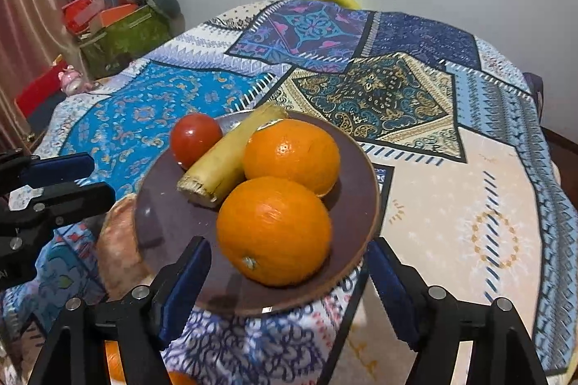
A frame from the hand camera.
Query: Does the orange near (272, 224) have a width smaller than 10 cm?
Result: Yep.
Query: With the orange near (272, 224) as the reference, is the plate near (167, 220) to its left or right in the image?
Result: Left.
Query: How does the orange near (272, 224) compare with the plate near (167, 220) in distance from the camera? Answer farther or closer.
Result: Closer.
